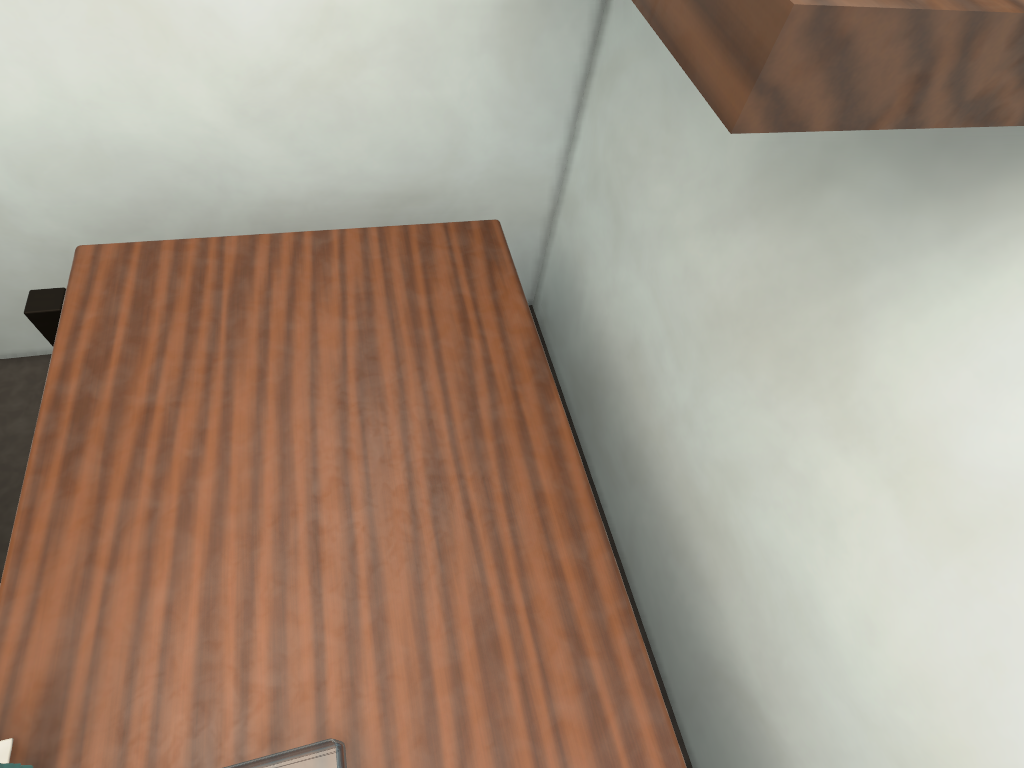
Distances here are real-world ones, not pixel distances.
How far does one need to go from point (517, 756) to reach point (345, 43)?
4.840ft

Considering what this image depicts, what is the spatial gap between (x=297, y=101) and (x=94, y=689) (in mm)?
1283

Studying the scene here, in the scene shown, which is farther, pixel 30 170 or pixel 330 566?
pixel 30 170

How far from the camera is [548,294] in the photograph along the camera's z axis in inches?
81.94

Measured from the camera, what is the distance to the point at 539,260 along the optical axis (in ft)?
6.845

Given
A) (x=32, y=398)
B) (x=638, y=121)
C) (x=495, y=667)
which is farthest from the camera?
(x=32, y=398)

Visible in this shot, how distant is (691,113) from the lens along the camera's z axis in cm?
110.9

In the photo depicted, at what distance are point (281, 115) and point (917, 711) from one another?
1729mm

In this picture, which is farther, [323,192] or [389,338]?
[323,192]

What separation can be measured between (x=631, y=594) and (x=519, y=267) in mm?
1182

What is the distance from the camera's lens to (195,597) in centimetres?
86.6

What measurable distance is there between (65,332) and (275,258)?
1.372 feet

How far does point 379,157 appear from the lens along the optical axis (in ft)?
5.186

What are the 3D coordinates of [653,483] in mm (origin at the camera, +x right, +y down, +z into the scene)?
(369, 259, 1471)

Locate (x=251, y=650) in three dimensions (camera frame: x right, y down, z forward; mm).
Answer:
(-386, 395, 837)

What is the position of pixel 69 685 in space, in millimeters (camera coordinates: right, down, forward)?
(-614, 419, 784)

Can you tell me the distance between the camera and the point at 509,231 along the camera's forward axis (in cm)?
193.1

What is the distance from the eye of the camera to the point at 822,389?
2.886ft

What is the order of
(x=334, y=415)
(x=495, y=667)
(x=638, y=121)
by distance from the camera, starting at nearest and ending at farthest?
1. (x=495, y=667)
2. (x=334, y=415)
3. (x=638, y=121)

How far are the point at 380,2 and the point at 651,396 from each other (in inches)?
43.56

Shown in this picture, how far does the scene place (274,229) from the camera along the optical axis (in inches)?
66.66

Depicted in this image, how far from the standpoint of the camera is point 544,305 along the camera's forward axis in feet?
7.031

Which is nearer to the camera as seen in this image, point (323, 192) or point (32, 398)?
point (323, 192)
